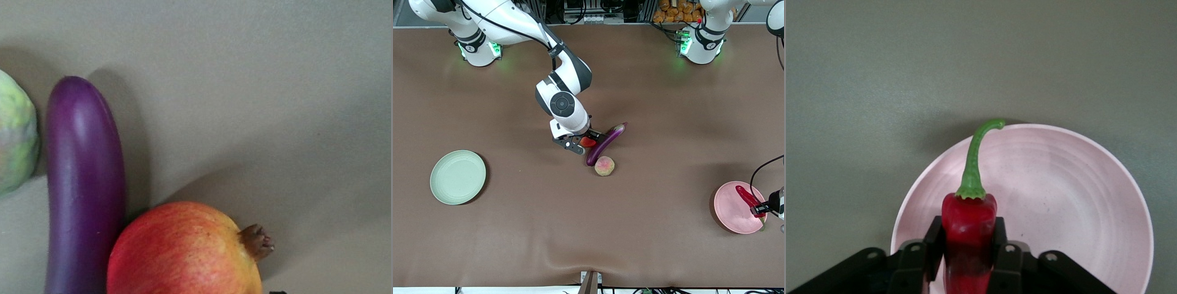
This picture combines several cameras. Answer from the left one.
1. Estimate the distance from the camera to the red pomegranate seen at 182,279.
Options: 0.231 meters | 0.140 meters
0.140 meters
2. Estimate the distance from the camera to the point at 95,252.
Options: 0.166 meters | 0.577 meters | 1.075 meters | 0.310 meters
0.166 meters
3. Estimate the distance from the camera to the point at 264,41.
Options: 0.028 meters | 0.096 meters | 0.052 meters | 0.177 meters
0.177 meters
4. Estimate the distance from the camera to the purple eggplant seen at 85,208.
Options: 0.312 meters | 0.159 meters
0.159 meters
5. Estimate the distance from the camera to the point at 3,53.
Options: 0.095 meters | 0.049 meters | 0.184 meters
0.184 meters
6. Estimate the distance from the camera to the point at 103,32.
Options: 0.180 meters | 0.088 meters
0.180 meters
7. What is the distance between the camera and the point at 56,113?
Options: 0.320 meters | 0.155 meters | 0.662 meters | 1.366 meters
0.155 meters
8. Not the pixel distance, the real one: how far is the red pomegranate seen at 182,279 from the purple eggplant seen at 85,208?
Options: 0.057 meters | 0.105 meters
0.057 meters
